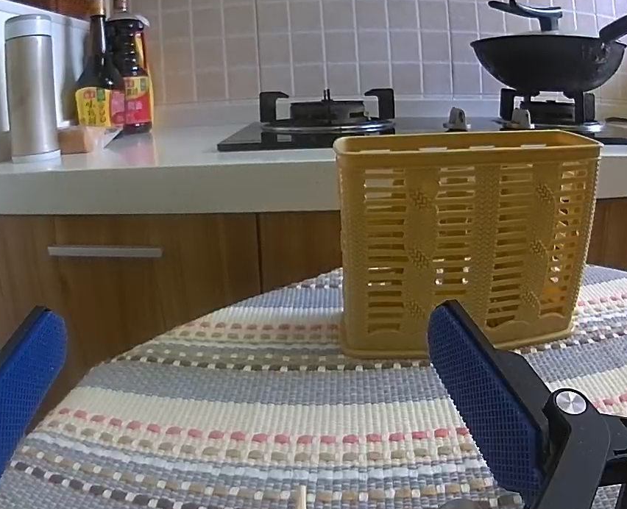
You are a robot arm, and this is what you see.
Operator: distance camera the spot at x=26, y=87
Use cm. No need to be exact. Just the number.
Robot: 47
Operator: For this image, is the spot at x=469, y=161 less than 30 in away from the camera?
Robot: yep
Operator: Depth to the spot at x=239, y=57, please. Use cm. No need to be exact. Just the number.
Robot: 94
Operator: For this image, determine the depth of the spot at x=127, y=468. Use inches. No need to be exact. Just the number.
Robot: 9
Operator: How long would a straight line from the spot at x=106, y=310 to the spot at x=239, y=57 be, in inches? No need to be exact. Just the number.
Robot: 27
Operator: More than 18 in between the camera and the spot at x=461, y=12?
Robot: yep
